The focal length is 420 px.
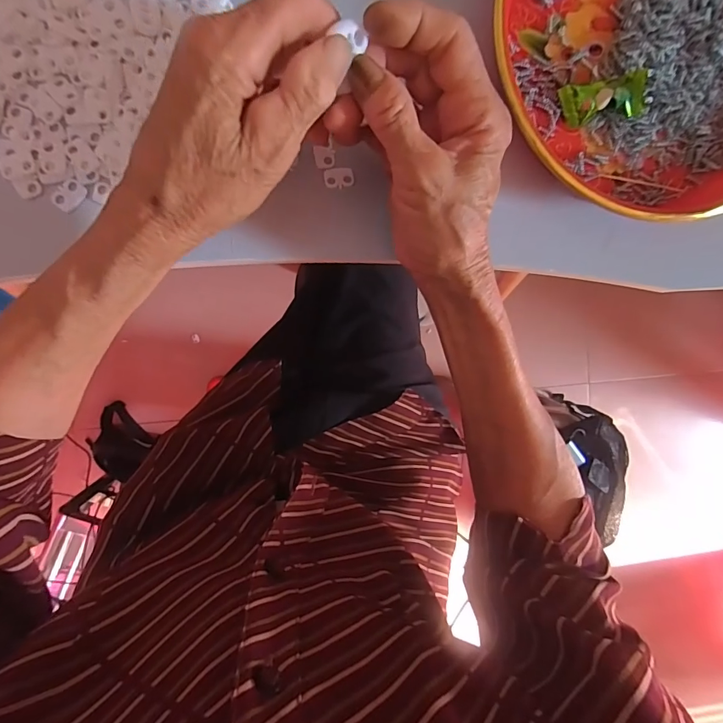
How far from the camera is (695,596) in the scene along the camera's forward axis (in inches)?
52.94

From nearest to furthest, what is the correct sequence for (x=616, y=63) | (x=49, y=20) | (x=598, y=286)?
1. (x=49, y=20)
2. (x=616, y=63)
3. (x=598, y=286)

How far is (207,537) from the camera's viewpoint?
11.54 inches

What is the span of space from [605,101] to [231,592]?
1.214 ft

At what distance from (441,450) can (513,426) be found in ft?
0.503

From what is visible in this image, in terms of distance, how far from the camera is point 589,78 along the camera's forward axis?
0.272m

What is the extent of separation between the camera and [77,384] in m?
0.228

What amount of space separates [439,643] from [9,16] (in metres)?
0.403

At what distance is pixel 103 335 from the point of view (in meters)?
0.215

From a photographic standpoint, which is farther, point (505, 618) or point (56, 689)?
point (505, 618)

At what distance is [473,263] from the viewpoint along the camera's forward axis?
8.80 inches

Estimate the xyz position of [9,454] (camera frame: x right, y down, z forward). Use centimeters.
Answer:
(-17.7, 4.6, 21.2)

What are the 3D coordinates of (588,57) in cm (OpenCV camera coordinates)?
(14.6, -19.6, 27.2)

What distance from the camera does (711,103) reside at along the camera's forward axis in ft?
0.910

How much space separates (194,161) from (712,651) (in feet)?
6.106

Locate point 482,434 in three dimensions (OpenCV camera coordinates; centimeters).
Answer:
(8.1, 4.8, 28.1)

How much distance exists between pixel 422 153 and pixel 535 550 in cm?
25.2

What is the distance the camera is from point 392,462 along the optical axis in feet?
1.317

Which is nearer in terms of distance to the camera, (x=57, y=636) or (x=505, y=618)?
(x=57, y=636)

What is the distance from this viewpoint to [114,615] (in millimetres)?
222

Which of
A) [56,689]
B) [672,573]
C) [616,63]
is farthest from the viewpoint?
[672,573]

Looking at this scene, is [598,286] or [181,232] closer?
[181,232]

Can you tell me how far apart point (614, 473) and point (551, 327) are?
1.558ft
